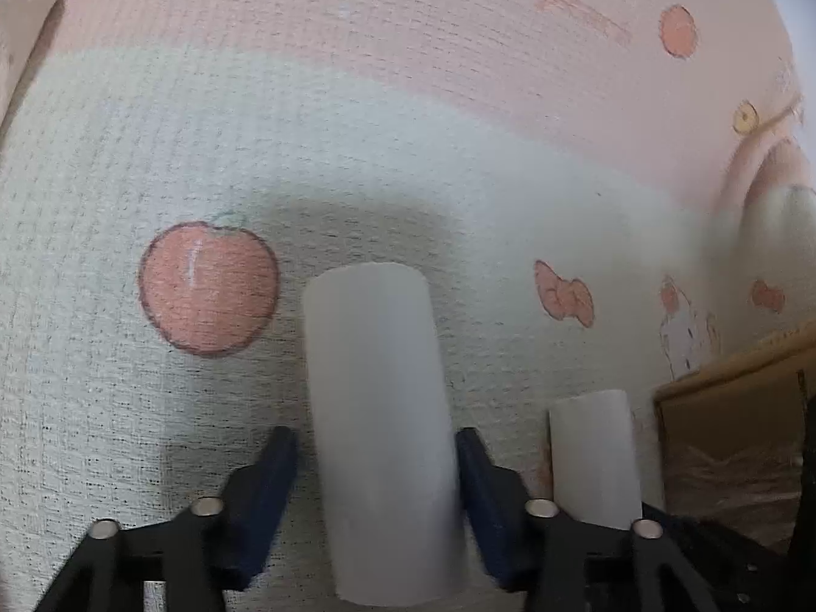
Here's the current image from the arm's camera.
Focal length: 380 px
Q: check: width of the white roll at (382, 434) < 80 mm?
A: yes
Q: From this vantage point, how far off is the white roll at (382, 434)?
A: approx. 97 mm
